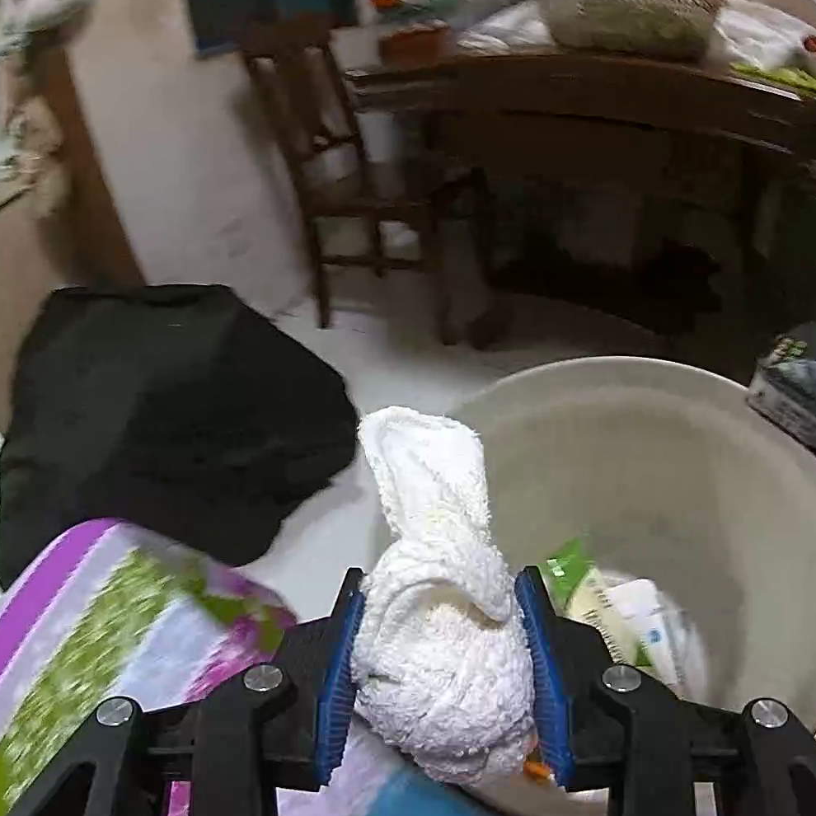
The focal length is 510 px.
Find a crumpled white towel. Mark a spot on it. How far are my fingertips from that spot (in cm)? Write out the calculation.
Where the fingertips would meet: at (442, 582), depth ≈ 13.1 cm
Crumpled white towel: at (437, 616), depth ≈ 9.5 cm
Forward = object depth − fingertip depth = 9.5 − 13.1 = -3.6 cm
Right of the fingertips ≈ -0.1 cm
Down from the fingertips ≈ -0.2 cm
Straight-line distance = √(forward² + right² + down²) = √((-3.6)² + (-0.1)² + (-0.2)²) = 3.6 cm
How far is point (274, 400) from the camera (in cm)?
98.2
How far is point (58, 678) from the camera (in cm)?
22.3
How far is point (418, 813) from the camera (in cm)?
17.7
